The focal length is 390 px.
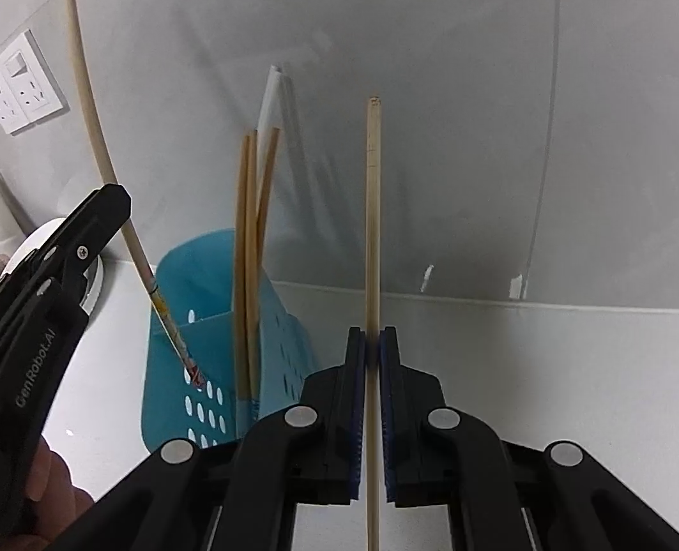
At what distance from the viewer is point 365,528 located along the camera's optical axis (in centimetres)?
24.4

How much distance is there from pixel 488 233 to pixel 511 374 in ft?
0.382

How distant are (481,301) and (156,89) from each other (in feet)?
1.025

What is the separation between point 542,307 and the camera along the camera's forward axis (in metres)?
0.309

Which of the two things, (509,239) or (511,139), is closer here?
(511,139)

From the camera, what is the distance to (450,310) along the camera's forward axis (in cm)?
33.4

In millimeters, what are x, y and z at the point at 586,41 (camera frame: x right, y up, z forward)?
(116, 110, 134)

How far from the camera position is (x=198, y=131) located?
258 mm

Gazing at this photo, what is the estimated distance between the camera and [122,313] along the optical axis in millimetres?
433

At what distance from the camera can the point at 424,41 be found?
6.52 inches

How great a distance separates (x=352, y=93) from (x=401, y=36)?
0.046 metres

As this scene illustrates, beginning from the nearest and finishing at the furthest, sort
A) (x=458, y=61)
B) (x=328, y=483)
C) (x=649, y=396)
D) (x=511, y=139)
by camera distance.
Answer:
(x=328, y=483) < (x=458, y=61) < (x=511, y=139) < (x=649, y=396)

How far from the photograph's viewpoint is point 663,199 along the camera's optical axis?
0.185m

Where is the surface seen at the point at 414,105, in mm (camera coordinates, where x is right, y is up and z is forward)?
(40, 93, 198)

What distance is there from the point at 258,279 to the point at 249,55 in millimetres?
131

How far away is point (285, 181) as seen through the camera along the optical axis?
0.908 ft

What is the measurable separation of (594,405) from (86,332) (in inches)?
21.90

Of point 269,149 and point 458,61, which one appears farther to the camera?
point 269,149

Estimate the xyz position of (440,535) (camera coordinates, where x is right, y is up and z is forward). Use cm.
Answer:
(6.6, -18.6, 22.8)

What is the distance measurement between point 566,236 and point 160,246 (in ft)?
1.335

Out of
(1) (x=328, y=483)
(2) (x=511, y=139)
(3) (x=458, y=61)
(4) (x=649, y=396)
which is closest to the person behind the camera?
(1) (x=328, y=483)

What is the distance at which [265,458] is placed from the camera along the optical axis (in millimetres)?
69

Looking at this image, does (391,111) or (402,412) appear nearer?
(402,412)
